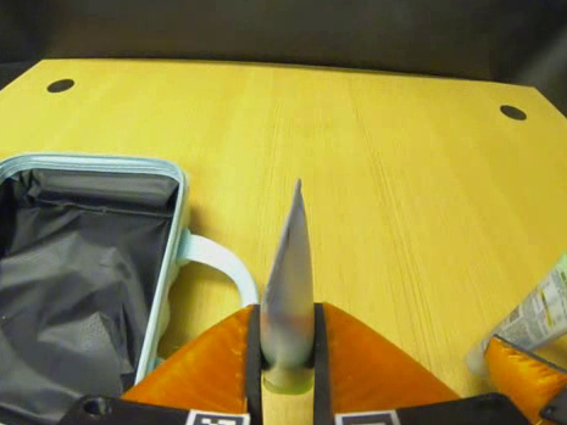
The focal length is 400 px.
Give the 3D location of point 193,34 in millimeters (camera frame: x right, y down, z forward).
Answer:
(-175, -374, 649)

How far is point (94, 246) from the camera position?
354 millimetres

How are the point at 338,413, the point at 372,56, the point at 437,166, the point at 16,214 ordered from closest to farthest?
the point at 338,413 < the point at 16,214 < the point at 437,166 < the point at 372,56

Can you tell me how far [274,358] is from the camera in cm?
11.6

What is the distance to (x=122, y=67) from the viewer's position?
2.199 ft

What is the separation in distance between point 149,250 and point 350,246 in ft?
0.649

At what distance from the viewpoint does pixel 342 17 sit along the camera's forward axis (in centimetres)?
61.5

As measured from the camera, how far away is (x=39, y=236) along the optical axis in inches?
13.91

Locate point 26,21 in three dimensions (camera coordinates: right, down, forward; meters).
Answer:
(-0.557, -0.424, 0.597)

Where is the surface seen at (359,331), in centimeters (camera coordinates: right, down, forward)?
(2.5, 4.7, 12.5)

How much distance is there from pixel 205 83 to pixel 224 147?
0.213m

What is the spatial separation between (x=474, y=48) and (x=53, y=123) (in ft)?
2.601

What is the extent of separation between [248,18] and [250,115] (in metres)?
0.237

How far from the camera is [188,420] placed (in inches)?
2.86

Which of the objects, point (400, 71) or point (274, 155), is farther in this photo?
point (400, 71)

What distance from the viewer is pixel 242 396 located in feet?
0.291

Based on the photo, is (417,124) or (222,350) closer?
(222,350)

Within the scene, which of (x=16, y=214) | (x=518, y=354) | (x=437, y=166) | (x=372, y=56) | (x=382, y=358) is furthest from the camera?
(x=372, y=56)

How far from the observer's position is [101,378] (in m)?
0.263

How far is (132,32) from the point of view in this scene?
639mm

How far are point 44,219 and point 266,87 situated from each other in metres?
0.438

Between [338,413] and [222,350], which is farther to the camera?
[222,350]

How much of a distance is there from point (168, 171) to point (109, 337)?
7.20 inches
